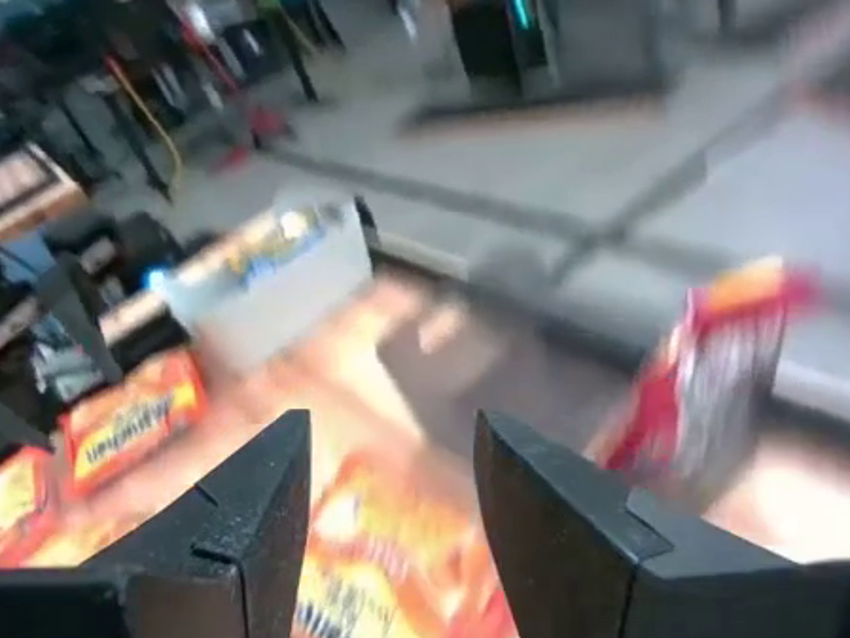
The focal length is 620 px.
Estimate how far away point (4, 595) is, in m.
0.034
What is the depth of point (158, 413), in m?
0.531
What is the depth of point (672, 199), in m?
1.958
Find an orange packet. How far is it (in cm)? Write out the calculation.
Location: (118, 425)
Edge pixels: (66, 459), (197, 375)
Apparent size = sqrt((197 - 66)^2 + (459 - 375)^2) = 156 px
Actual size: about 13.6 cm
Distance from the camera = focal length * actual size / apparent size = 620 * 13.6 / 156 = 54.1 cm
